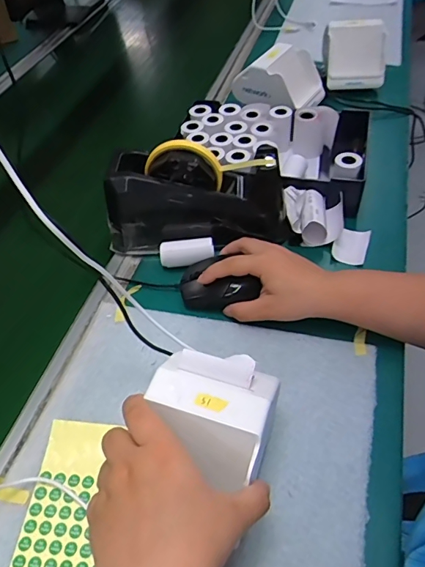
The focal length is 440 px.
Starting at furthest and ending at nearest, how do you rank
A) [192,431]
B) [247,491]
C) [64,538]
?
[64,538], [192,431], [247,491]

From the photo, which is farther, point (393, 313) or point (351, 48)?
point (351, 48)

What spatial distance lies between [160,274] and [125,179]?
0.375 feet

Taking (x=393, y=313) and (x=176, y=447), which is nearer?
(x=176, y=447)

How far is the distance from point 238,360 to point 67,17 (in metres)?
1.153

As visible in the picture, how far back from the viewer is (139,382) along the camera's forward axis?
42.9 centimetres

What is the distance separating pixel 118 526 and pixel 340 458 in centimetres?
20.0

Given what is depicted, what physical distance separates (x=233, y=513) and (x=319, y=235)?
1.089 ft

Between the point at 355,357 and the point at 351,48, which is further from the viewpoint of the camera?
the point at 351,48

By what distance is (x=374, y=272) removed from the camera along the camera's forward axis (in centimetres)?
42.6

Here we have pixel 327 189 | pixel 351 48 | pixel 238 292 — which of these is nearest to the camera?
pixel 238 292

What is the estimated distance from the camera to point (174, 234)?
0.518m

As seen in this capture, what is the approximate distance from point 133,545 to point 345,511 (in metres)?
0.184

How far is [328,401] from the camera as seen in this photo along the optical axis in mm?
396

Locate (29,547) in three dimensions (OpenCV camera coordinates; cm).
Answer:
(-14.0, 20.3, 33.9)

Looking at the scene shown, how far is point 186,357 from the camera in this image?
0.333 m

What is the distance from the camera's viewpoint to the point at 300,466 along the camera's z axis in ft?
1.188

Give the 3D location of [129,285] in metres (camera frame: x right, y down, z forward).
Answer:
(-0.095, 0.002, 0.505)

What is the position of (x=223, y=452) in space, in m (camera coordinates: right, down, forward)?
(0.008, 0.117, 0.306)

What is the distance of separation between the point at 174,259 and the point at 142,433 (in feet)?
0.833

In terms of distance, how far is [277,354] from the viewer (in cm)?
43.1

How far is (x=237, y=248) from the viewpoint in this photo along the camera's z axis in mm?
480

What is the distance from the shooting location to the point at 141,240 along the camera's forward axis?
1.720ft
